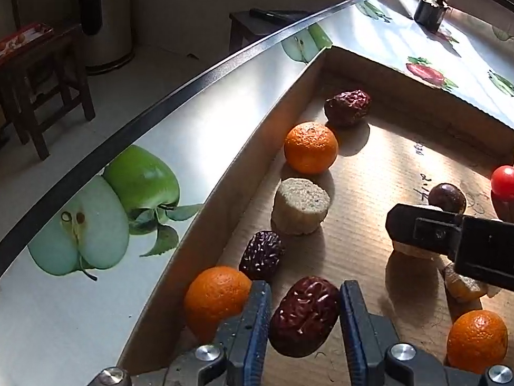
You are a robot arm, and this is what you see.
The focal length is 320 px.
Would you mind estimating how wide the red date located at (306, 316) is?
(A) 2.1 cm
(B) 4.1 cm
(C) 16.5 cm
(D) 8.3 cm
(A) 2.1 cm

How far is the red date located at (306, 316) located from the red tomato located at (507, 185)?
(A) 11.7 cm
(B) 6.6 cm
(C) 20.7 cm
(C) 20.7 cm

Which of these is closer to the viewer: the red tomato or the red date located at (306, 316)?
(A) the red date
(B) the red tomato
(A) the red date

